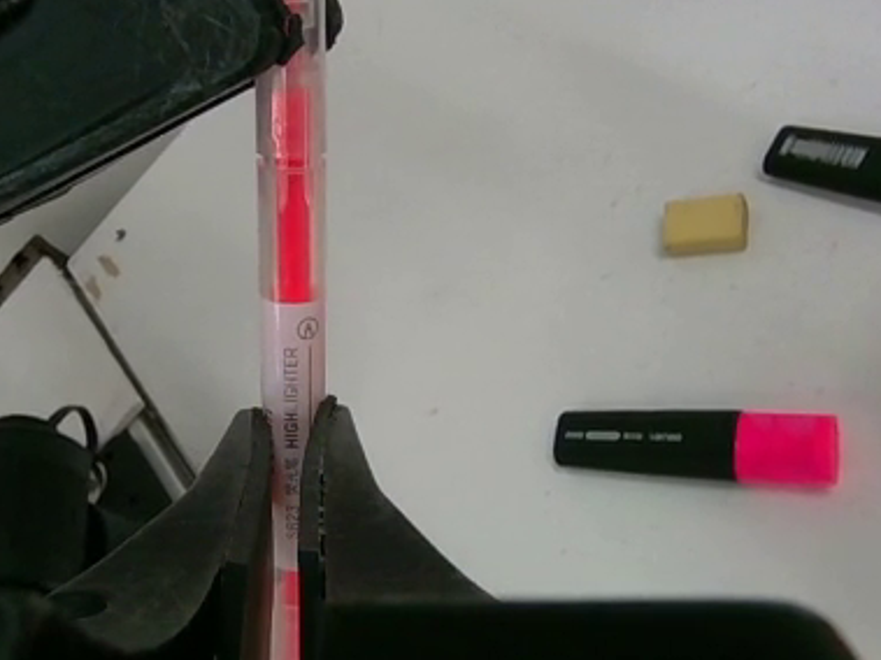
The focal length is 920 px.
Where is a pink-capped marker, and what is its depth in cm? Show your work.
Pixel: (742, 447)
Edges: (554, 442), (837, 452)
Span in the image = √((837 - 554)² + (452 - 442)²) = 283 px
True span ≈ 10.4 cm
Depth = focal length × true span / span in the image = 920 × 10.4 / 283 = 33.8 cm
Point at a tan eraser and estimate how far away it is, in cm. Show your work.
Pixel: (703, 226)
Edges: (664, 228), (747, 221)
Span in the image = √((747 - 664)² + (228 - 221)²) = 83 px
True span ≈ 3.3 cm
Depth = focal length × true span / span in the image = 920 × 3.3 / 83 = 36.6 cm
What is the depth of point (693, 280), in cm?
38.8
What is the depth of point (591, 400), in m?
0.39
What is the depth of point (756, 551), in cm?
32.8
